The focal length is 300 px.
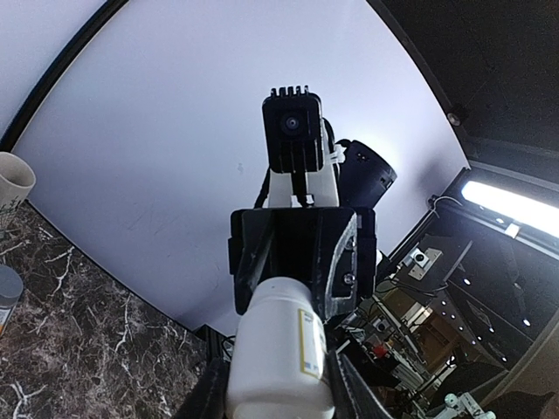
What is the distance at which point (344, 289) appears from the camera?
17.2 centimetres

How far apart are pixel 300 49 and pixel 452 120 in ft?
7.574

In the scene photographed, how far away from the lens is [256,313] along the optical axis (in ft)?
0.328

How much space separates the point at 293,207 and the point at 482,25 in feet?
10.026

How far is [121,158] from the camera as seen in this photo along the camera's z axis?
2.058 ft

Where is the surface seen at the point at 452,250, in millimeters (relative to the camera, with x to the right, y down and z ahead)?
(522, 114, 755)

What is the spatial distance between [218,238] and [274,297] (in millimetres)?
643

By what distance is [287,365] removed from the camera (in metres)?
0.076

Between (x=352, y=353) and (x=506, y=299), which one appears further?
(x=506, y=299)

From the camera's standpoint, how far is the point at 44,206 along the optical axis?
606 millimetres

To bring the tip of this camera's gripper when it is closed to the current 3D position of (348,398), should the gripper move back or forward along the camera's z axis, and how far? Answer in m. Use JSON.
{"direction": "back", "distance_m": 0.025}

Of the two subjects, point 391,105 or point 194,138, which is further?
point 391,105

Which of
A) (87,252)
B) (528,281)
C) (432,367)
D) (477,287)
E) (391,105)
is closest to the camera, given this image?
(87,252)

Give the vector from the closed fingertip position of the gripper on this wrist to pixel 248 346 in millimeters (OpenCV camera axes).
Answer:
(-10, -12, -6)

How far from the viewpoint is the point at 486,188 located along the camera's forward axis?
614 mm

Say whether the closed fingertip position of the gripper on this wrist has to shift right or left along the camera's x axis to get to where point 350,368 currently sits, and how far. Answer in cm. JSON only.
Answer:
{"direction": "right", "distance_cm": 2.2}

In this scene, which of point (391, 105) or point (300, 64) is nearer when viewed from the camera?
point (300, 64)

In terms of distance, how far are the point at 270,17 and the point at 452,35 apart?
2.693 m

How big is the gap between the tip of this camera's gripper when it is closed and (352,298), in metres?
0.094

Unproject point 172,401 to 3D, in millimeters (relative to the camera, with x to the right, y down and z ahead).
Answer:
(-184, 354, 457)

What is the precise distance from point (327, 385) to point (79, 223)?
2.476 feet

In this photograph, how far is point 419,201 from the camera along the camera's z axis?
828 millimetres

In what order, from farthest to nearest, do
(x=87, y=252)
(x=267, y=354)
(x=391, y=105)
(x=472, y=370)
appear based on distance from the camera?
1. (x=472, y=370)
2. (x=391, y=105)
3. (x=87, y=252)
4. (x=267, y=354)

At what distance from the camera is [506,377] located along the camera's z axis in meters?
1.650

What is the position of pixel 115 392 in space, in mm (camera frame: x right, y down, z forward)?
(-253, 294, 378)

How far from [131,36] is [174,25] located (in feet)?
0.336

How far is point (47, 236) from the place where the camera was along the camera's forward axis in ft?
1.711
